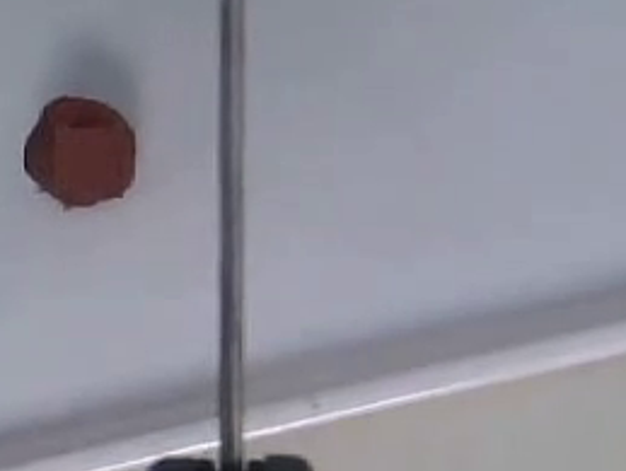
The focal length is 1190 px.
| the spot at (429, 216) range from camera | 295 millimeters |
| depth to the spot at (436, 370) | 270 millimeters |
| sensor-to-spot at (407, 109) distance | 310 millimeters |
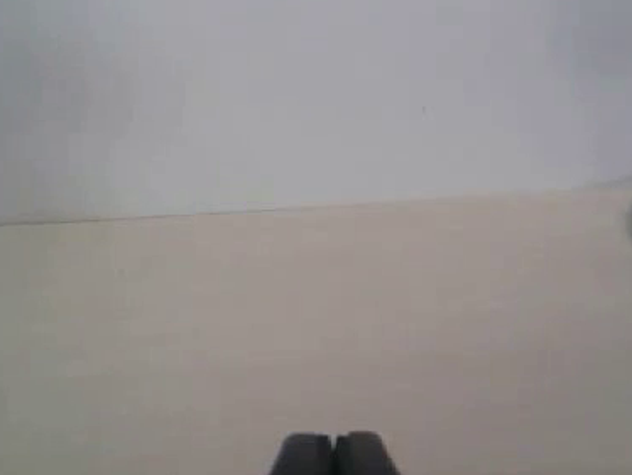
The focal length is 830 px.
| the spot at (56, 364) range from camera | 497 millimeters |
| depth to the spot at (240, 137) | 652 millimeters |
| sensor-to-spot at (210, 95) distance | 635 millimeters |
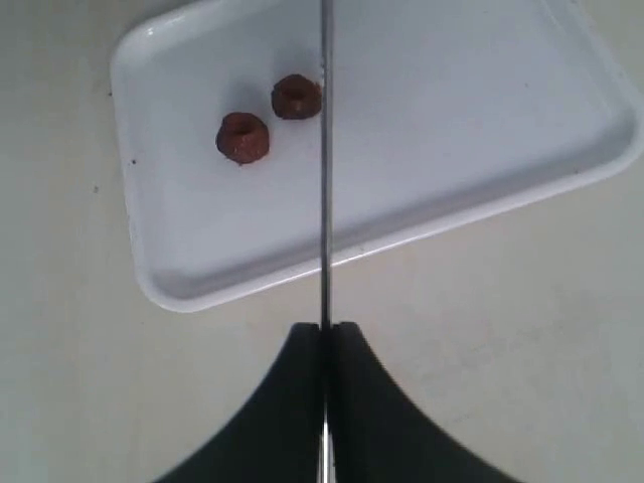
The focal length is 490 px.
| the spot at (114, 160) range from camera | 300 millimeters |
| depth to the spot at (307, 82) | 266 millimeters |
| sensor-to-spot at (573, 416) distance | 205 millimeters |
